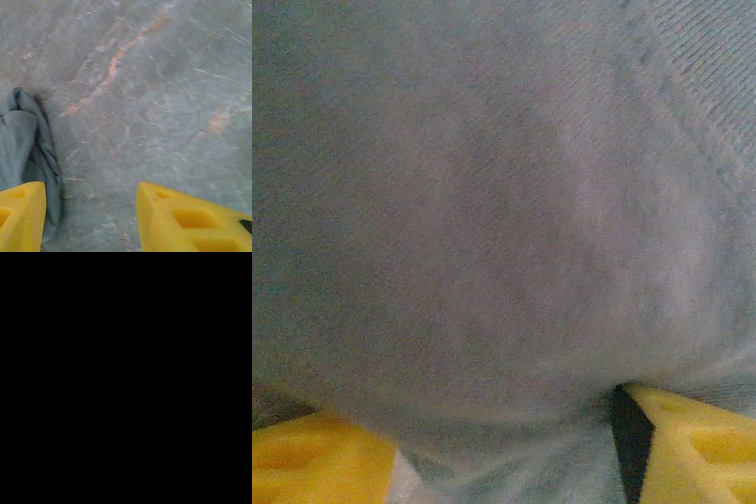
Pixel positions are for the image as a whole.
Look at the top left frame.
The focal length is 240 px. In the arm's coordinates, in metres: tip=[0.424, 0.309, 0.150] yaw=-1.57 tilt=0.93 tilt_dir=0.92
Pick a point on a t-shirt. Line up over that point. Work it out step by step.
T-shirt: at (10, 153)
Spot straight below the gripper: (216, 154)
Gap right in the picture ≈ -0.213 m
Gap up in the picture ≈ -0.017 m
Picture right, in the arm's axes = (cos(yaw), sin(yaw)) = (cos(-1.57), sin(-1.57)) = (0.001, -1.000)
Picture up, in the arm's axes = (-sin(yaw), cos(yaw)) = (1.000, 0.001)
Move = gap right × picture right + gap up × picture up = -0.213 × (0.001, -1.000) + (-0.017) × (1.000, 0.001) = (-0.017, 0.213) m
Goal = tip + move = (0.424, 0.309) + (-0.017, 0.213) = (0.407, 0.522) m
Distance to move = √((-0.017)² + 0.213²) = 0.214 m
Lined up already (within 0.02 m)? 0.214 ≥ 0.02, so no
